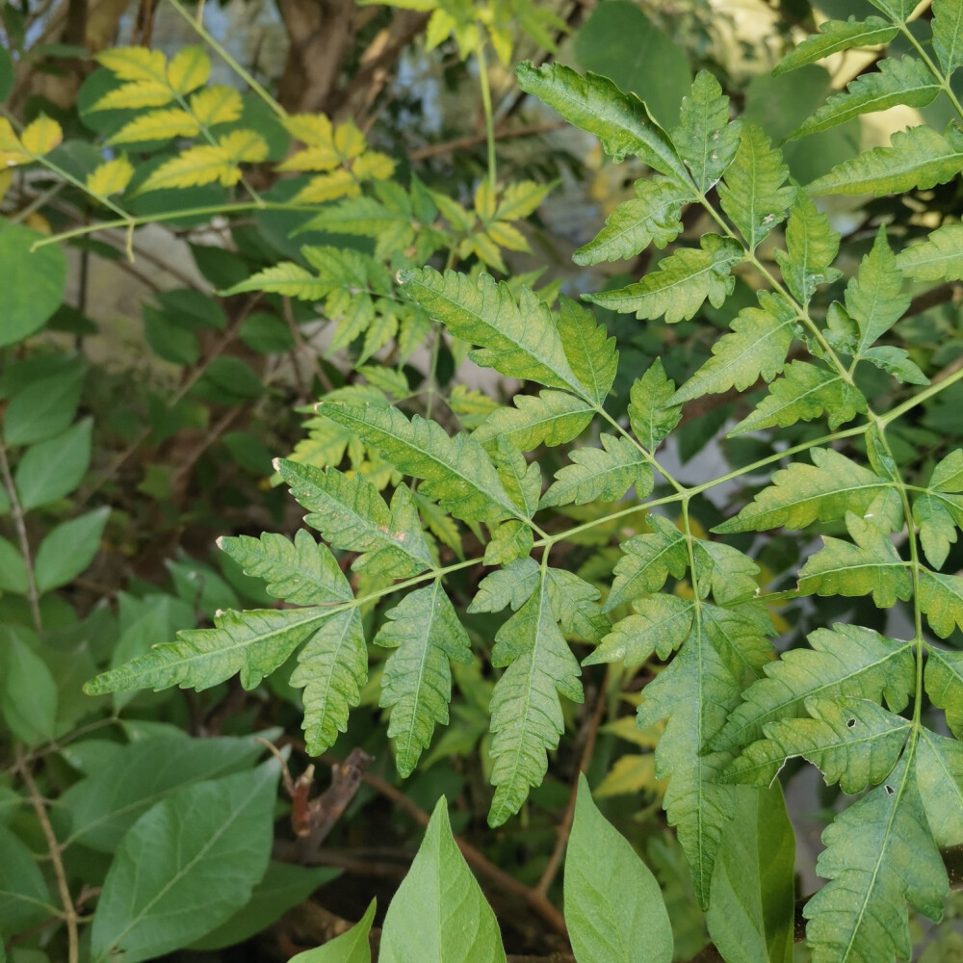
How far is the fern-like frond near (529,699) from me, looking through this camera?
27.1 centimetres
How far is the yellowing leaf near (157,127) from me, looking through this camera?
44.7 centimetres
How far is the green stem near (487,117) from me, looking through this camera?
44.9 centimetres
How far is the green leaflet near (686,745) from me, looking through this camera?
26.8 centimetres
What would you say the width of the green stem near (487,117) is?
0.3 centimetres
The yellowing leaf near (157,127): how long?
3.4 centimetres
